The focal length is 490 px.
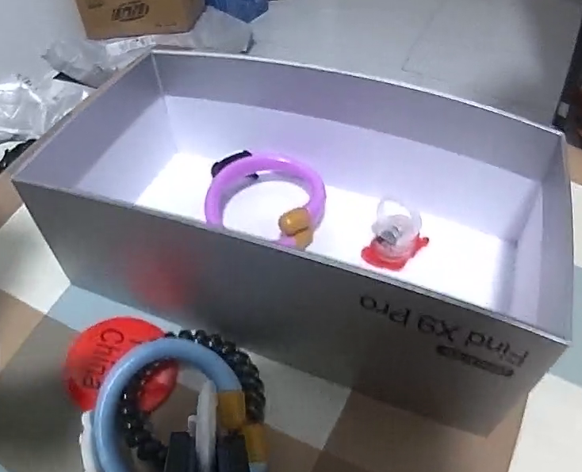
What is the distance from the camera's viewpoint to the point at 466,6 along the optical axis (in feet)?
4.839

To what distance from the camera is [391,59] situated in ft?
3.904

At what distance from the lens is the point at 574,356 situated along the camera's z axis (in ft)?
0.561

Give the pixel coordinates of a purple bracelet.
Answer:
(265,184)

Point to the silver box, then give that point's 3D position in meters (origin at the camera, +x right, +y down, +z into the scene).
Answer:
(273,279), at (-0.005, 0.012, 0.137)

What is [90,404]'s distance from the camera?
153 mm

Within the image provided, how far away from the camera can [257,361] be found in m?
0.173

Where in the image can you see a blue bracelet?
(132,397)

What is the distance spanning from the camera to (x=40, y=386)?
0.542 ft

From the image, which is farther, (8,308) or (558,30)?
(558,30)

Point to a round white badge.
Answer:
(207, 416)

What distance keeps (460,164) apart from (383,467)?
0.406 ft

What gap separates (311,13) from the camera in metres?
1.391

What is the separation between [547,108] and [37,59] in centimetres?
122.5

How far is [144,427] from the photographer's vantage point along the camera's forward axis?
5.89 inches

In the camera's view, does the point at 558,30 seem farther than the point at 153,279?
Yes

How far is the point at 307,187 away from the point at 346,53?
3.559 feet

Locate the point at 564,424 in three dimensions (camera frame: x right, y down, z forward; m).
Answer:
(0.105, 0.063, 0.152)

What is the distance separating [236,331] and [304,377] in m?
0.029

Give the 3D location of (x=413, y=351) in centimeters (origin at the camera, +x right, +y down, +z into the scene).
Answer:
(3.5, 3.1, 13.3)

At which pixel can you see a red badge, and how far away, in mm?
(93, 354), 167 mm

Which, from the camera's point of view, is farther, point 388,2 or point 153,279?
point 388,2

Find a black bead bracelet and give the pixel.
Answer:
(247, 375)
